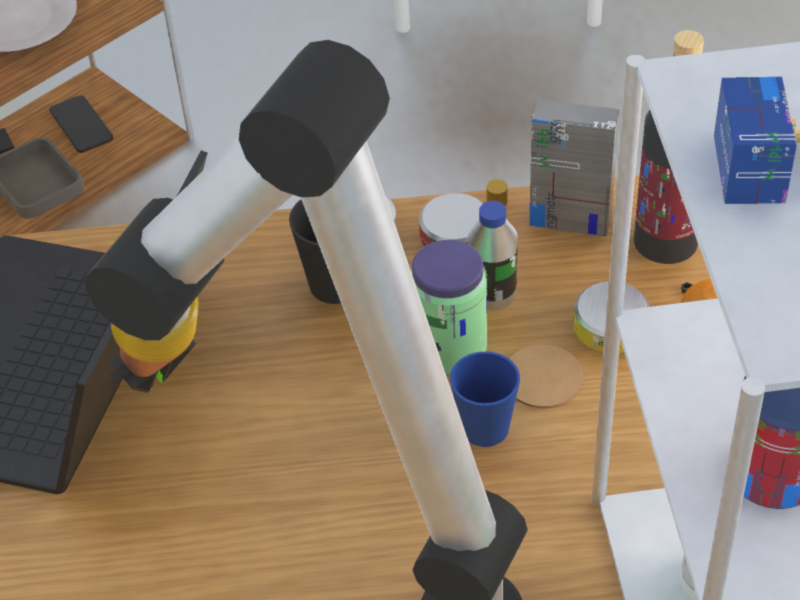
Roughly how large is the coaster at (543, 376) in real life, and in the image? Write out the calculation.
Real span ~ 7.0 cm
Edges: (520, 380), (582, 370)
Span in pixels = sqrt((582 - 520)**2 + (380 - 370)**2) = 63 px
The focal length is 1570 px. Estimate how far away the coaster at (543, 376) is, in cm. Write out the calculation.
Depth = focal length * real span / span in pixels = 1570 * 7.0 / 63 = 174.4 cm
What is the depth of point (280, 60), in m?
3.09
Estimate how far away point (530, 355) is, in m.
1.75
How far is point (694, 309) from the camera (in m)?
1.40
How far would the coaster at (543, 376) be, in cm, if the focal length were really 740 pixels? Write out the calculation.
Depth = focal length * real span / span in pixels = 740 * 7.0 / 63 = 82.2 cm
